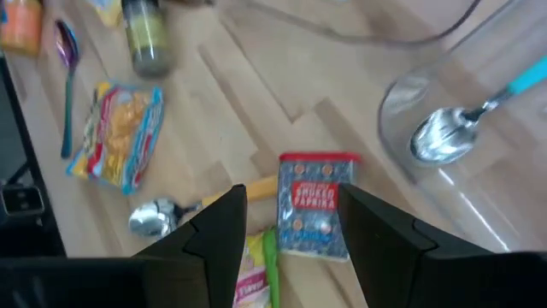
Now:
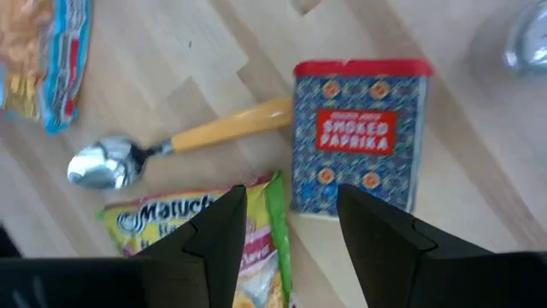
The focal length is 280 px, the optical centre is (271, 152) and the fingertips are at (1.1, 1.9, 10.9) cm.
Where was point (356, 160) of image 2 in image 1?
[316, 214]
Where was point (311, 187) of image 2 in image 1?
[288, 232]
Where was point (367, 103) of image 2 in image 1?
[320, 177]
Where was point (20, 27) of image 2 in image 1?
[122, 128]
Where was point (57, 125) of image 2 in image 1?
[129, 189]
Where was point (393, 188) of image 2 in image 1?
[339, 234]
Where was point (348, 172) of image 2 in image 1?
[311, 222]
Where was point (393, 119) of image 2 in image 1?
[336, 188]
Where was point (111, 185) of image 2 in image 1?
[158, 232]
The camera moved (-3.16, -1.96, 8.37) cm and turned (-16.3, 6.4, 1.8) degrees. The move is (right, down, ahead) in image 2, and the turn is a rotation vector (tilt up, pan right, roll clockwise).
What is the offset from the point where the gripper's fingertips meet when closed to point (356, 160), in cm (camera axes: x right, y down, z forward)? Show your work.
Same point in image 1: (316, 214)
Lens distortion: small
Without the rotation = (316, 214) rotated by (16.3, -6.4, -1.8) degrees = (284, 132)
Disparity in x = 284 - 356 = -72 px
Pixels from centre = 284 - 271 = 13 px
Depth = (focal length × move right - pixels from centre × move ahead) / disparity = (280 × (-3.16) - 13 × 8.37) / (-72) = (-884.8 - 108.81) / (-72) = -993.61 / (-72) = 13.8 cm
Right of the camera = (x - centre x) × depth / focal length = (356 - 271) × 13.8 / 280 = 4.2 cm
Down from the camera = (y - centre y) × depth / focal length = (160 - 152) × 13.8 / 280 = 0.4 cm
From the fingertips = (right, down, depth) - fingertips = (4.2, 0.4, 13.8) - (1.1, 1.9, 10.9) = (3.1, -1.5, 2.9) cm
If I closed now, would that point be between the fingertips? no
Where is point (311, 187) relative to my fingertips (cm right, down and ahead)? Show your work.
Same point in image 1: (288, 232)
Lens distortion: small
Without the rotation = (288, 232) rotated by (16.3, -6.4, -1.8) degrees = (258, 150)
Disparity in x = 258 - 311 = -53 px
Pixels from centre = 258 - 271 = -13 px
Depth = (focal length × move right - pixels from centre × move ahead) / disparity = (280 × (-3.16) - (-13) × 8.37) / (-53) = (-884.8 - (-108.81)) / (-53) = -775.99 / (-53) = 14.6 cm
Right of the camera = (x - centre x) × depth / focal length = (311 - 271) × 14.6 / 280 = 2.1 cm
Down from the camera = (y - centre y) × depth / focal length = (187 - 152) × 14.6 / 280 = 1.8 cm
From the fingertips = (right, down, depth) - fingertips = (2.1, 1.8, 14.6) - (1.1, 1.9, 10.9) = (1.0, -0.1, 3.7) cm
If I closed now, would that point be between the fingertips? no
